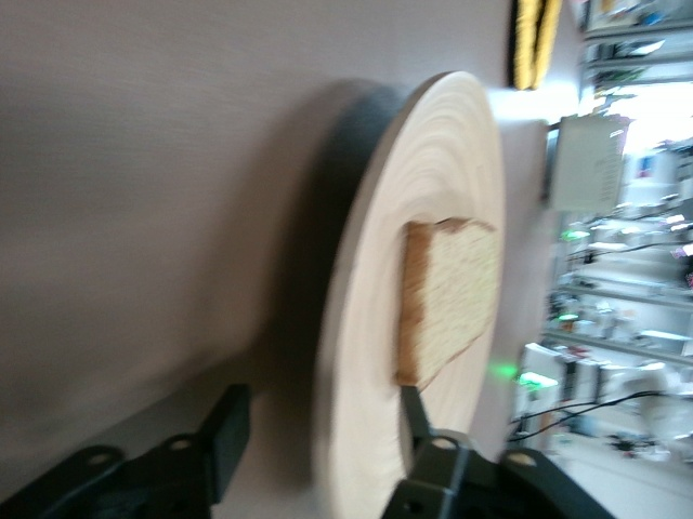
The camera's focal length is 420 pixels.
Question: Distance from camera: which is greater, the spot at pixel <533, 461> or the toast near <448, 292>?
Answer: The toast near <448, 292>, by depth.

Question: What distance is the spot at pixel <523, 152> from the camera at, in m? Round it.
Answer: Close to 0.74 metres.

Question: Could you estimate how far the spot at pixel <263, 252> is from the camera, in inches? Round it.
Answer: Its depth is about 7 inches.

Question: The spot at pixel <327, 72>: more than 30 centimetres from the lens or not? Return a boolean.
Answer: False

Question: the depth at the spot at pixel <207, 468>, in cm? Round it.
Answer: About 11 centimetres.

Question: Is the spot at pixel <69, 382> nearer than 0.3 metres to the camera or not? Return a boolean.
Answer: True

